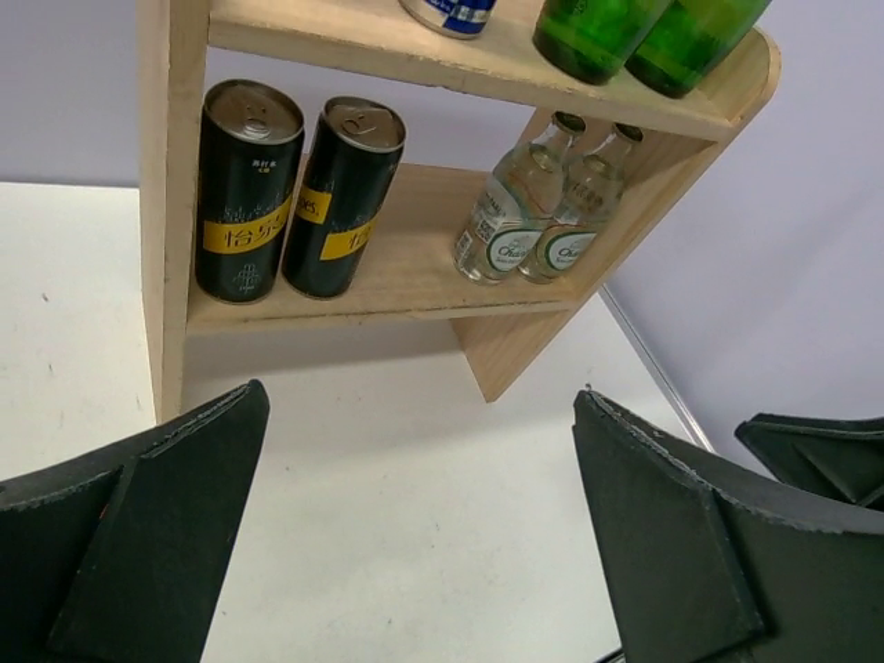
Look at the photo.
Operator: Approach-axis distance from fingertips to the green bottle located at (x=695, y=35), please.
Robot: 11.7 in.
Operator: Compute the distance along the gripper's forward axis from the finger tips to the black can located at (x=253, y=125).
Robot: 7.5 in.
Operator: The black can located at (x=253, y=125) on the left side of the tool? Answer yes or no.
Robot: Yes.
